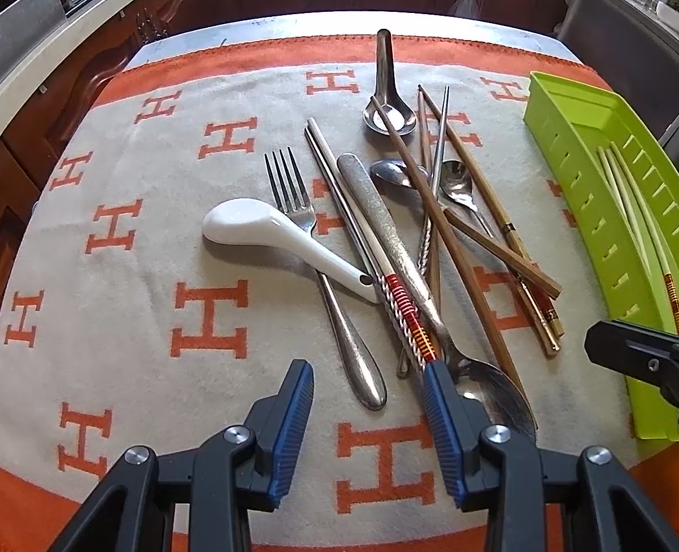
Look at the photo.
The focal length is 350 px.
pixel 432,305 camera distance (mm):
172
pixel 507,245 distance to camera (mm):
199
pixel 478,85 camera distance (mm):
285
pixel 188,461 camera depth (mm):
74
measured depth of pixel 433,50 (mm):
317
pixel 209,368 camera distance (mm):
170
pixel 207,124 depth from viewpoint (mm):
261
